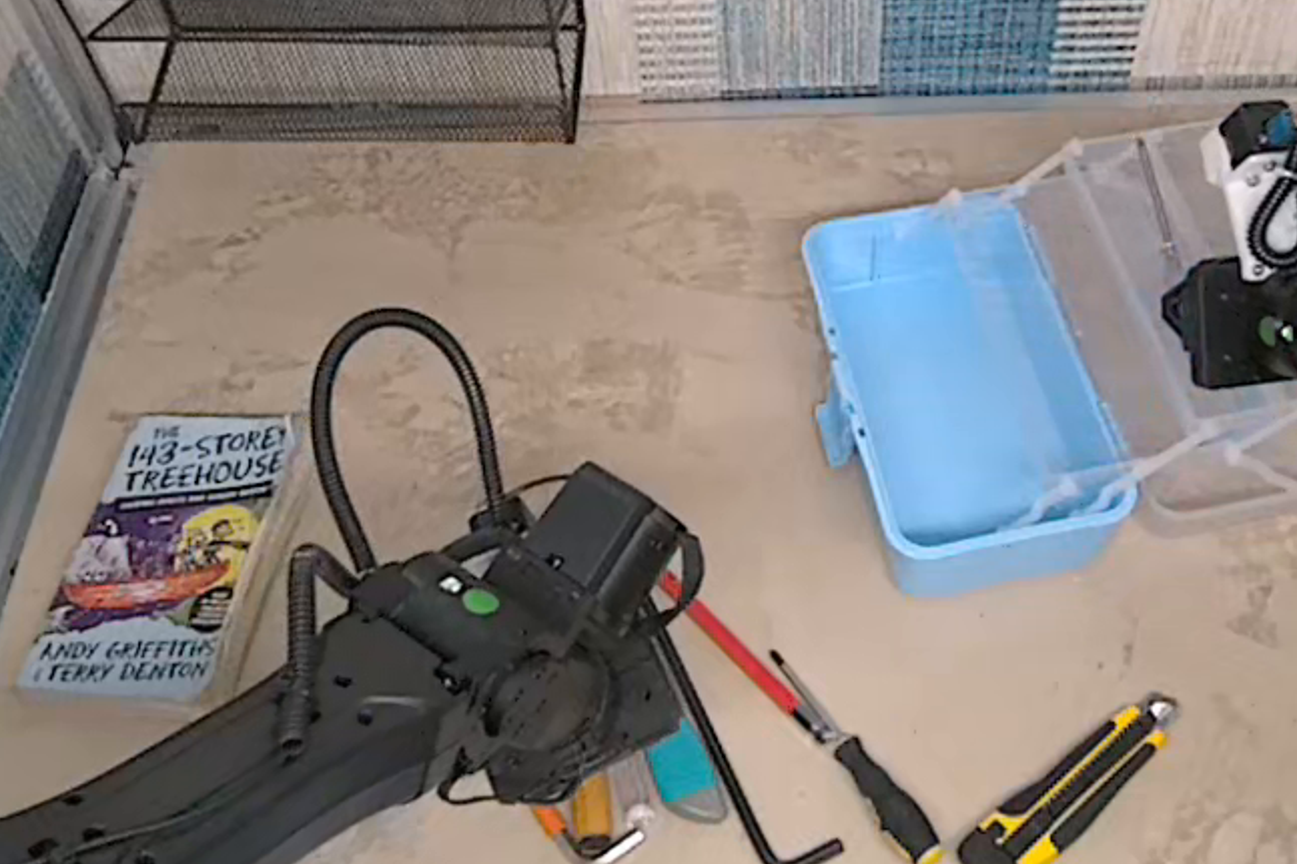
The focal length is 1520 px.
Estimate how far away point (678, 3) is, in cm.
119.9
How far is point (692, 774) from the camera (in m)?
0.884
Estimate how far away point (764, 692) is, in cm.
92.0
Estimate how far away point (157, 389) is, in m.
1.078
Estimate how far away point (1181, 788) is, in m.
0.888
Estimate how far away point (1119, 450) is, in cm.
94.4
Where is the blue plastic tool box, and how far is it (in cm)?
(969, 413), 105.0 cm
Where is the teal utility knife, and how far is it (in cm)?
(686, 776), 88.6 cm
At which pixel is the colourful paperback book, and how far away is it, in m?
(167, 566), 0.949 m
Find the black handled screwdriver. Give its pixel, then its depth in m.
(905, 822), 0.852 m
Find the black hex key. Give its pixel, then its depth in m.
(778, 860), 0.857 m
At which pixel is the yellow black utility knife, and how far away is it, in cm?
(1025, 830), 85.6 cm
